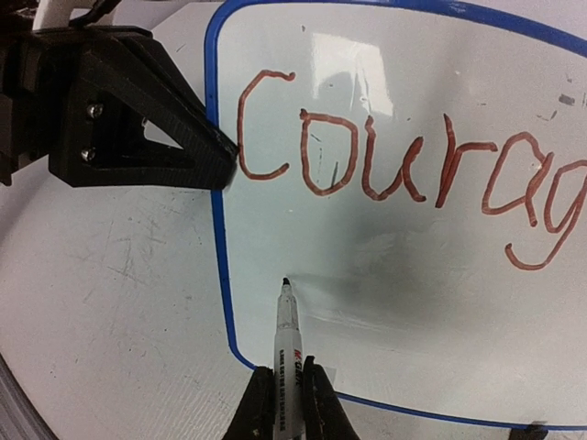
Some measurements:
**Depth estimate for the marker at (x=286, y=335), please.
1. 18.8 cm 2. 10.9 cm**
2

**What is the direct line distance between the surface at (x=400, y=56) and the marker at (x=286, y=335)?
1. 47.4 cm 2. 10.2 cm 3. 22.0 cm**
2

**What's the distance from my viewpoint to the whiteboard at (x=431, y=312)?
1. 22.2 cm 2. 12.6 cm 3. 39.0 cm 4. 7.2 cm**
2

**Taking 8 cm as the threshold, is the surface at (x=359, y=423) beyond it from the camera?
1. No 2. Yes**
2

